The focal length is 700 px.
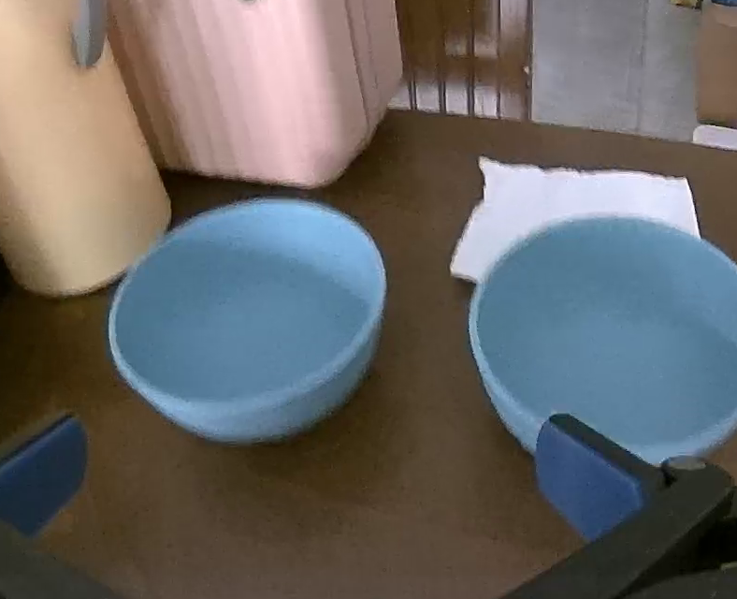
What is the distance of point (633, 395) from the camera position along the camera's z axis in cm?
36.0

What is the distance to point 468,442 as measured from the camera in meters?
0.37

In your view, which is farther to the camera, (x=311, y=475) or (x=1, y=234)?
(x=1, y=234)

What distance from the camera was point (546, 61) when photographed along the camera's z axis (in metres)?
2.19

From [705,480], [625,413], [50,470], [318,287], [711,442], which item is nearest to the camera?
[705,480]

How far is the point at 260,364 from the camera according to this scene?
408mm

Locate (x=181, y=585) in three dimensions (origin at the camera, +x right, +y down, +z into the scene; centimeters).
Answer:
(-9.2, 14.7, 32.5)

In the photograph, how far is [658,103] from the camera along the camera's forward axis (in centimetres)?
195.3

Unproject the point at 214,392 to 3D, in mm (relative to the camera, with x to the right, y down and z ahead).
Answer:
(-87, 54, 387)

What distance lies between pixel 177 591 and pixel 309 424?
111mm

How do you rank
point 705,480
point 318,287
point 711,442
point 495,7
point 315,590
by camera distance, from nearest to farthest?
point 705,480
point 711,442
point 315,590
point 318,287
point 495,7

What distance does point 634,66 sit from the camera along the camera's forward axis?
210.9cm

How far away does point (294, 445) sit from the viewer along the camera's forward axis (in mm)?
379

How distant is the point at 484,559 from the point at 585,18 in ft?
8.24

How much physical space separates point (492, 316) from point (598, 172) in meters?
0.22

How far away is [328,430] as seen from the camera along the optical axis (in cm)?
38.3

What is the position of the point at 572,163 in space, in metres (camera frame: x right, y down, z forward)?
(0.160, -0.103, 0.517)

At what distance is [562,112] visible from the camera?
1974 millimetres

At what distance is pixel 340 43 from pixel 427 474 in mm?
282

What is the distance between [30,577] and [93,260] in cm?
44.6

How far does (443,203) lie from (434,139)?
0.08 m

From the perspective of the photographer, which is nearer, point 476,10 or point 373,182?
point 373,182

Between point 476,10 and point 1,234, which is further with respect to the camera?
point 476,10
